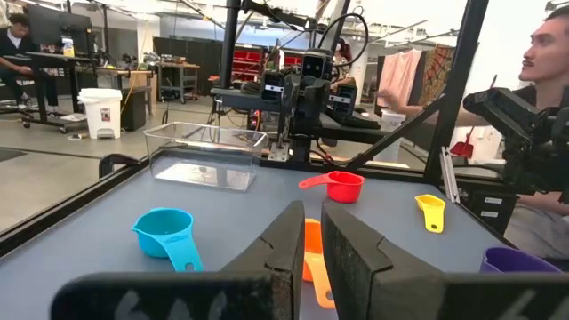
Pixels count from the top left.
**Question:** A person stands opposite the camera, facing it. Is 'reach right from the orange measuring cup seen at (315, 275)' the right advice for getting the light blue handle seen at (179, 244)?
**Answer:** yes

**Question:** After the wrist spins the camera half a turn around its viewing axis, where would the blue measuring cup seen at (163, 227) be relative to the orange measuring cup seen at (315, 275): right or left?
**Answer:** right

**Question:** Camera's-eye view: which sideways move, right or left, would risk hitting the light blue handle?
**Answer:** left

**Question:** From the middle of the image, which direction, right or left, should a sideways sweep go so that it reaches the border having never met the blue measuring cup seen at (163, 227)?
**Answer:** right

